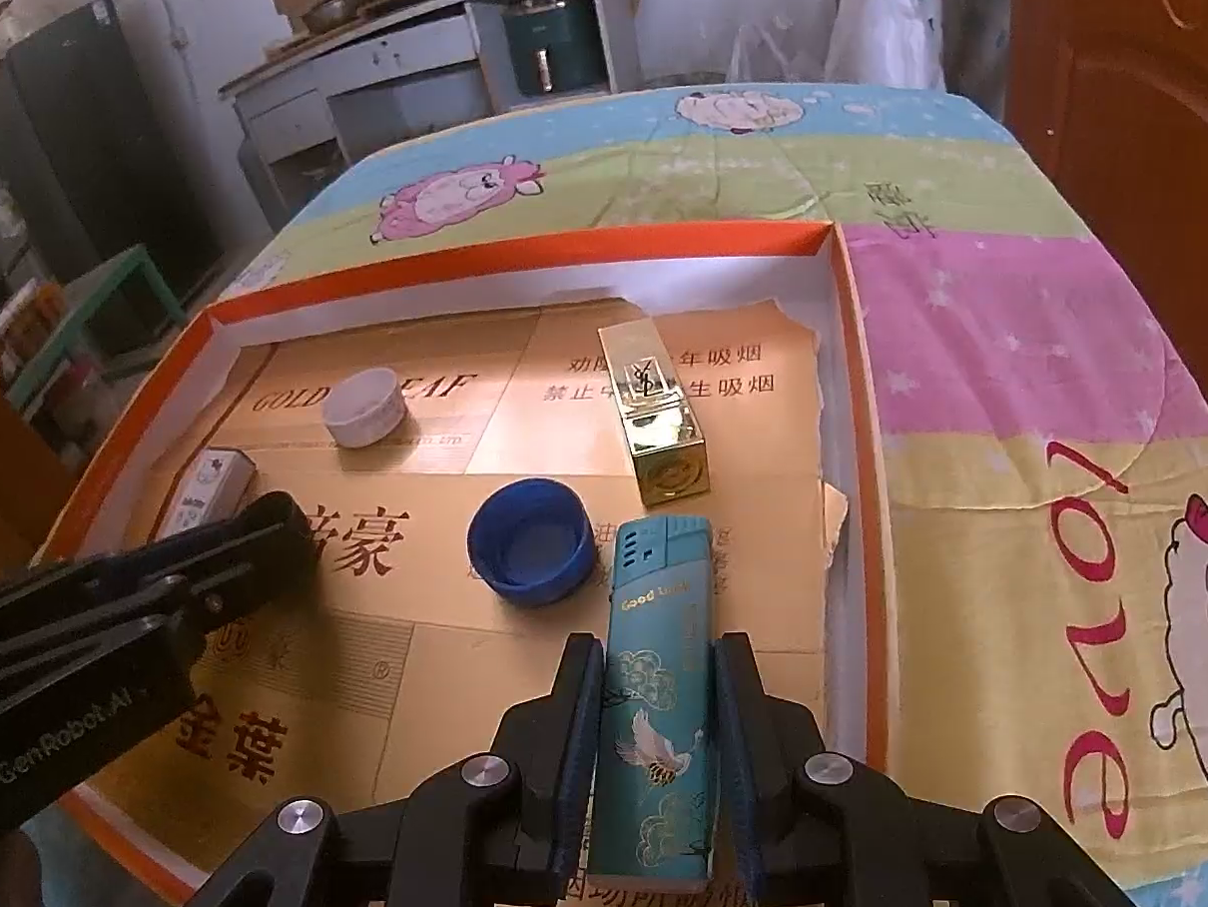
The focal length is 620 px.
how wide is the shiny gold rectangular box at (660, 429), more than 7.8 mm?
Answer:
yes
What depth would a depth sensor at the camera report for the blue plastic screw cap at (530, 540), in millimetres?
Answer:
about 150 mm
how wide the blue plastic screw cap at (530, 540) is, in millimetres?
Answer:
about 31 mm
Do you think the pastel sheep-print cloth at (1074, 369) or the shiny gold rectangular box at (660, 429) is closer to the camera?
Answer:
the shiny gold rectangular box
